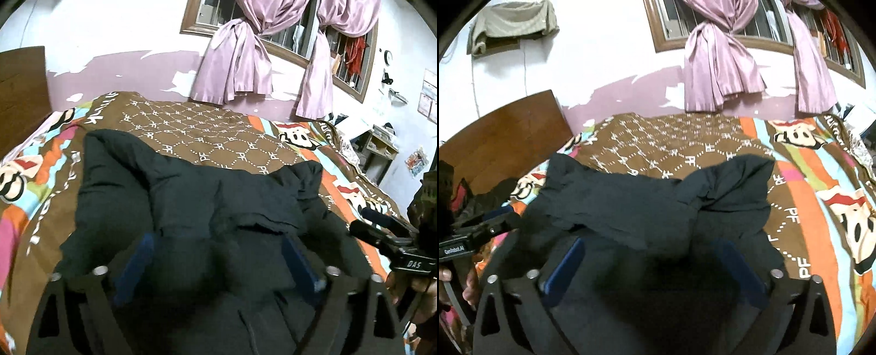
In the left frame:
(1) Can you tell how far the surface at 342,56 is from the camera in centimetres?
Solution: around 101.3 cm
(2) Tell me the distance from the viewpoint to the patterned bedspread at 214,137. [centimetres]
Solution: around 56.7 cm
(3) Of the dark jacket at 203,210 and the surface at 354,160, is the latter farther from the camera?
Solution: yes
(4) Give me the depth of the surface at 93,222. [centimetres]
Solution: around 17.8 cm
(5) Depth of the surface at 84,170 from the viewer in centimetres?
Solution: around 23.2 cm
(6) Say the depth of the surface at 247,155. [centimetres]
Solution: around 50.5 cm
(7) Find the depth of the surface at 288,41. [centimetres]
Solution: around 93.7 cm
